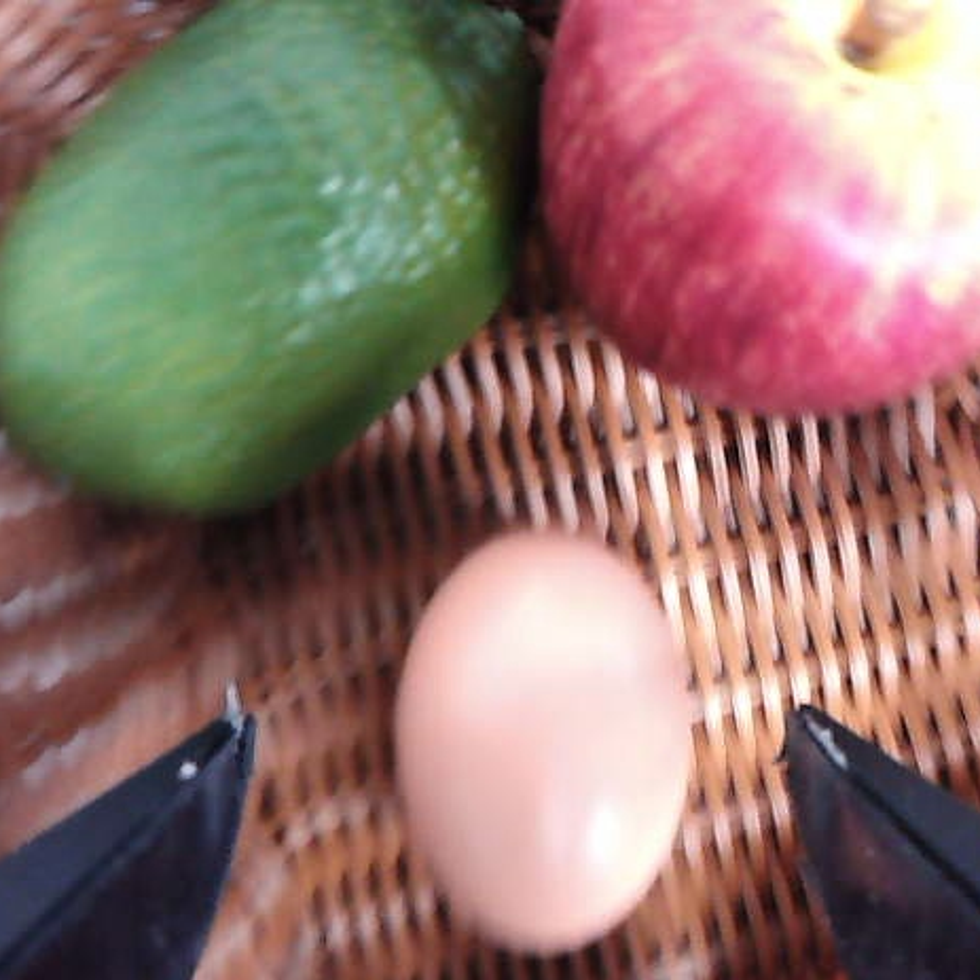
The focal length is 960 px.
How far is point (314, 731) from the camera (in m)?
0.163
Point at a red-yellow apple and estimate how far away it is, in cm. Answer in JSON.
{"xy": [809, 200], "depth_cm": 9.1}
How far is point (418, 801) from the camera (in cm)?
13.5
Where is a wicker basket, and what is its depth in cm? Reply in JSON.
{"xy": [947, 566], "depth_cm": 16.4}
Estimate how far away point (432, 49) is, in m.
0.113
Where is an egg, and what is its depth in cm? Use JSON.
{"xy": [540, 710], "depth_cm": 12.4}
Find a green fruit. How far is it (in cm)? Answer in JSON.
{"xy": [274, 231], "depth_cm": 10.6}
